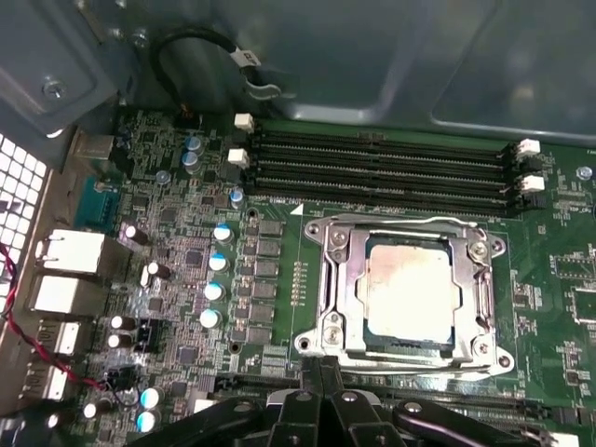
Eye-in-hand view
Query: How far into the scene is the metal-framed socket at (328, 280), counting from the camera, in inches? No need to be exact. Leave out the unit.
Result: 7
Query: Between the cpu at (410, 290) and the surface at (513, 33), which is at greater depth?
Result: cpu at (410, 290)
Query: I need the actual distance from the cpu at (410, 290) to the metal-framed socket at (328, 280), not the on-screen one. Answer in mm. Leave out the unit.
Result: 39
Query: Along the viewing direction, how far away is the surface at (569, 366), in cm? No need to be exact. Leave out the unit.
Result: 17
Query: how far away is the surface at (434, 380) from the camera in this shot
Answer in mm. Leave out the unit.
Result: 169
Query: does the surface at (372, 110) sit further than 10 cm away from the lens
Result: yep
